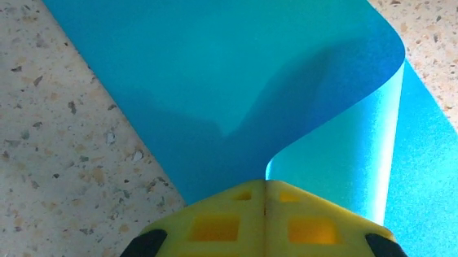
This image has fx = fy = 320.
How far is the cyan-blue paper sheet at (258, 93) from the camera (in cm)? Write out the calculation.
Actual size ≈ 9.6 cm
Edge pixels: (160, 164), (374, 11)
Size in the image = √((374 - 160)² + (164 - 11)²) = 263 px
Distance from the camera = focal length × actual size / size in the image = 320 × 9.6 / 263 = 11.7 cm
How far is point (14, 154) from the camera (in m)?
0.103
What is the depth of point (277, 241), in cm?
6.1
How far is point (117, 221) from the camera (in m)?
0.106
